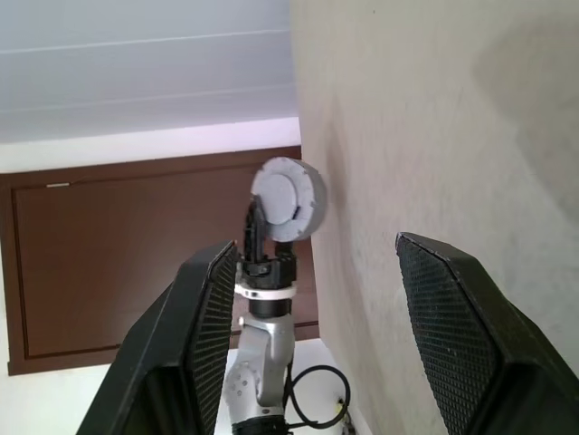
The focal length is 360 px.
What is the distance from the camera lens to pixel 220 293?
3.24 inches

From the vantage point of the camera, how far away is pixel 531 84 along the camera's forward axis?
0.342 ft

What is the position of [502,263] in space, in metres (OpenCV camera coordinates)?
(0.077, 0.016, 0.124)

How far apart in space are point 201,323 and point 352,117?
0.269m

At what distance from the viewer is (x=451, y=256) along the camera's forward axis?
0.259 feet

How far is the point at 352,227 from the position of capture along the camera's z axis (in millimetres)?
310

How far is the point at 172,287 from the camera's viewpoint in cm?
7.4

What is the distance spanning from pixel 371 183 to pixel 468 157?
134 mm

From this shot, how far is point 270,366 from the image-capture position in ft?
1.206

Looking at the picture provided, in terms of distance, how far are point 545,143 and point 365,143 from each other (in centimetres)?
18.4

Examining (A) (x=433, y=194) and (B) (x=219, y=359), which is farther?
(A) (x=433, y=194)

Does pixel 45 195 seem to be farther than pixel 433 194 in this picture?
Yes

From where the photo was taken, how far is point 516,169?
114 millimetres

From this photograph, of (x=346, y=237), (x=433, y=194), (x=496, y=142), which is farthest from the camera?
(x=346, y=237)

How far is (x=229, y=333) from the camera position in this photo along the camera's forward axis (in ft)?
0.293

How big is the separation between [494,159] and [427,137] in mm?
56

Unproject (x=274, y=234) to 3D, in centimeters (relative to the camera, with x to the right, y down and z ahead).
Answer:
(-1.0, 1.7, 35.6)

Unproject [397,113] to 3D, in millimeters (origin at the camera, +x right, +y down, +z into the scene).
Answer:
(67, -61, 211)

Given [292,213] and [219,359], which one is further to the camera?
[292,213]

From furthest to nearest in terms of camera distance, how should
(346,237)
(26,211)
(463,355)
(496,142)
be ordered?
(26,211), (346,237), (496,142), (463,355)

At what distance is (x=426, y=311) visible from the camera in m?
0.088

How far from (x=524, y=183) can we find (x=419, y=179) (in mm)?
80

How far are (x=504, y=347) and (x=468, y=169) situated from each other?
9.8 centimetres
